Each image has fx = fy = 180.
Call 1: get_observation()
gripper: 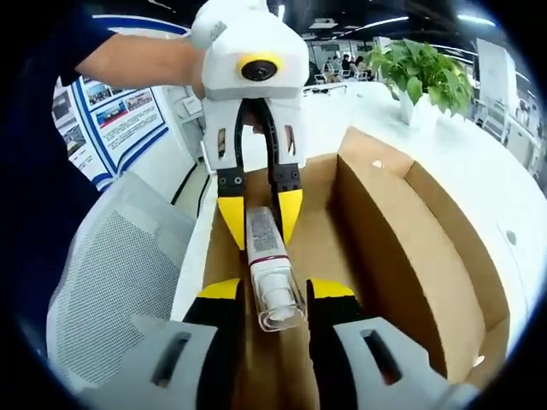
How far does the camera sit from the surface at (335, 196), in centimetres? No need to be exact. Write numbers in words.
Twenty-five centimetres.
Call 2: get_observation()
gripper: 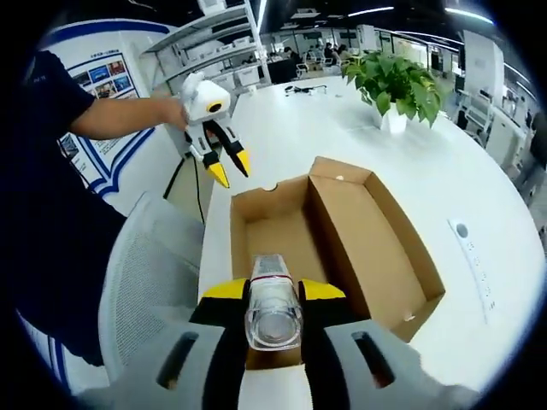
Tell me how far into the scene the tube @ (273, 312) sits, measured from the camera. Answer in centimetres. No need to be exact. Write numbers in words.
Seven centimetres.
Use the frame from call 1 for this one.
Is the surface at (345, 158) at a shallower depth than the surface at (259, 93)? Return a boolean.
False
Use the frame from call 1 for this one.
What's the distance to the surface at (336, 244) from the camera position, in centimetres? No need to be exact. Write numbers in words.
Twenty-two centimetres.
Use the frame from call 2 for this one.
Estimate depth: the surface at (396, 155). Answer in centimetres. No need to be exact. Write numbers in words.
Forty-five centimetres.
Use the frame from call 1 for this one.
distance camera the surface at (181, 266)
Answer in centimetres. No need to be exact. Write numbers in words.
Twenty-eight centimetres.
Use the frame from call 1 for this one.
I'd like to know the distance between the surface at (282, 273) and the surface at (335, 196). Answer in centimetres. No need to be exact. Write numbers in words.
Eighteen centimetres.
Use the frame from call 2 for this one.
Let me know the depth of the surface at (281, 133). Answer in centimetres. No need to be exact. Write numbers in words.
Sixty-six centimetres.
